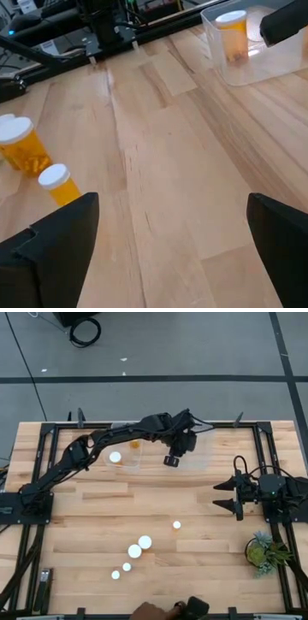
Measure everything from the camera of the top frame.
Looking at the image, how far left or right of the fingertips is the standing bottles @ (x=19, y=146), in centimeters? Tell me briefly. 16.9 centimetres to the left, more or less.
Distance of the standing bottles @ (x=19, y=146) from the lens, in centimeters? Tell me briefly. 33.1 centimetres.
